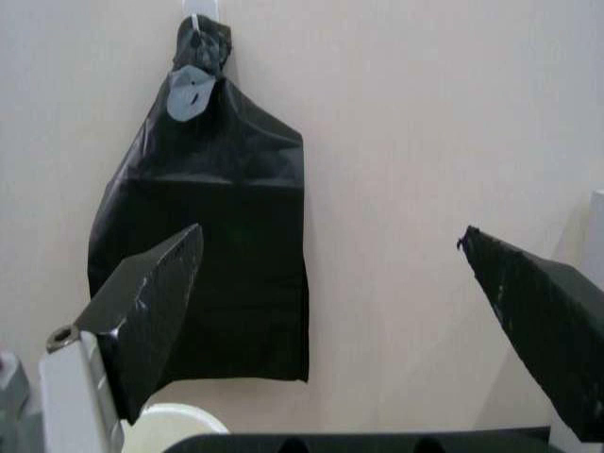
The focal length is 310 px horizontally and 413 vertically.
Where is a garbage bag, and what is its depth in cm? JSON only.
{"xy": [219, 165], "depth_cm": 41.5}
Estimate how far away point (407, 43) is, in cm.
45.3
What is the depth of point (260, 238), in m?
0.439
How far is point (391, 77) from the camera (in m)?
0.463
